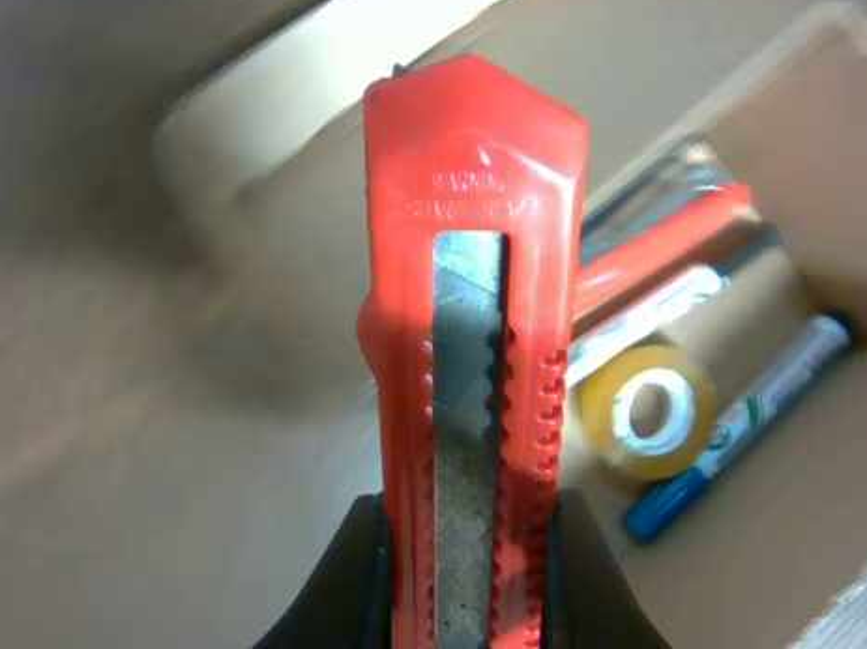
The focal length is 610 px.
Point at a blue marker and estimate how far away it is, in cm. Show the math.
Position in the image: (819, 343)
Endpoints: (636, 536), (840, 322)
Apparent span = √((840 − 636)² + (536 − 322)²) = 296 px
Physical span ≈ 13.6 cm
Depth = focal length × physical span ÷ apparent span = 610 × 13.6 ÷ 296 = 28.0 cm
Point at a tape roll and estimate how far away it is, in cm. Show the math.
Position in the image: (654, 371)
Endpoints: (602, 458), (695, 365)
Apparent span = √((695 − 602)² + (458 − 365)²) = 132 px
Physical span ≈ 5.7 cm
Depth = focal length × physical span ÷ apparent span = 610 × 5.7 ÷ 132 = 26.3 cm
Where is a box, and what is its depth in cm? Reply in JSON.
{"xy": [757, 66], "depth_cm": 18.0}
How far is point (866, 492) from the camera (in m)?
0.20
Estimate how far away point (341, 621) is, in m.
0.06
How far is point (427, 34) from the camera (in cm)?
26.1
